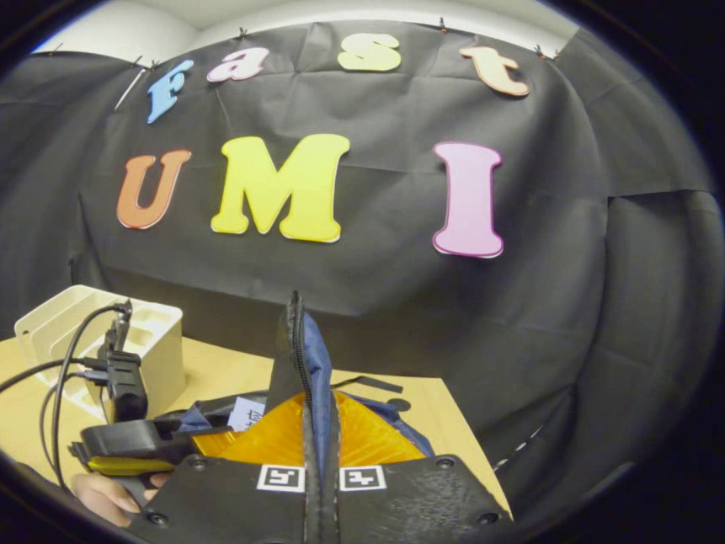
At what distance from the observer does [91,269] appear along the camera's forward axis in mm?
692

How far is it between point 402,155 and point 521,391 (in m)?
0.727

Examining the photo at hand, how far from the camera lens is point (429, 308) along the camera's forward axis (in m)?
0.615

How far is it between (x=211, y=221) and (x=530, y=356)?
0.913 meters

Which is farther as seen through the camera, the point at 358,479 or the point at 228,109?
the point at 228,109

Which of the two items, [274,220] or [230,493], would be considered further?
[274,220]

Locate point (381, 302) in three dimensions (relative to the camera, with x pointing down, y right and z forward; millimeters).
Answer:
(76, 45, 619)

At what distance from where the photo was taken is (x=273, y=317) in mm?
646

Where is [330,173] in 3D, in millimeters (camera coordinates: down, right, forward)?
(-265, -67, 616)

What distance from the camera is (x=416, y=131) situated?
0.593m

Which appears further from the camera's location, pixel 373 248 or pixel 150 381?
pixel 373 248

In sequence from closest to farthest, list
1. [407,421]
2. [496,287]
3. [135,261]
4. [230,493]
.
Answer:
[230,493] → [407,421] → [496,287] → [135,261]

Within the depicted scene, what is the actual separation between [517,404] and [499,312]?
0.306 meters

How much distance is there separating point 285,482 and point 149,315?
0.531m

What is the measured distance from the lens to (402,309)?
0.620m

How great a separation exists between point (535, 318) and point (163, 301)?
40.03 inches

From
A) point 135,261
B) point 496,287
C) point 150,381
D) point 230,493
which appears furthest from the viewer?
point 135,261

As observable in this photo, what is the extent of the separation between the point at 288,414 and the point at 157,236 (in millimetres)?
818

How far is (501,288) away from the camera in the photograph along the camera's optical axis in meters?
0.585

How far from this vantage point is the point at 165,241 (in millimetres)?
654

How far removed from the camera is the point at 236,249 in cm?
64.3

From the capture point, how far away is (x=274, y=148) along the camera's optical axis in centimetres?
62.7

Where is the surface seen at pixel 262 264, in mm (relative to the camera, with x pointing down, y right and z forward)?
(-23, -240, 639)
